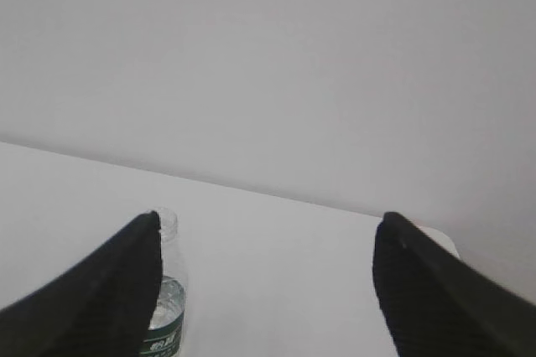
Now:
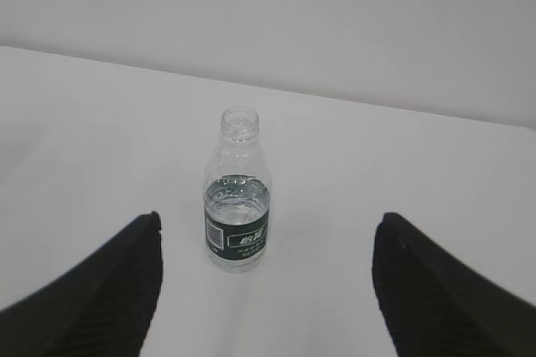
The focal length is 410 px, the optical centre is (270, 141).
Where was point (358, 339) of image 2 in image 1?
out of view
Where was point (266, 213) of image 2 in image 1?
[181, 314]
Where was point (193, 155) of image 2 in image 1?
hidden
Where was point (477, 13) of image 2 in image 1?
[385, 125]
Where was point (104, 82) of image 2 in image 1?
[27, 168]
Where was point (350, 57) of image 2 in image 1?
[277, 155]
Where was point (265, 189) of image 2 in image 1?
[181, 290]
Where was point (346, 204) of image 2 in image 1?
[266, 302]
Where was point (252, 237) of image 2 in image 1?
[163, 342]
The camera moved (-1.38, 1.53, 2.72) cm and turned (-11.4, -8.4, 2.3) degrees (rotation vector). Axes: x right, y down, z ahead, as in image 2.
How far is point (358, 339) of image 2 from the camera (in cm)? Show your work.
In image 1: out of view, so can't triangulate
Estimated depth ≈ 36.2 cm
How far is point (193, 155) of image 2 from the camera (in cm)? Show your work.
In image 1: hidden, so can't triangulate
Estimated depth ≈ 52.2 cm
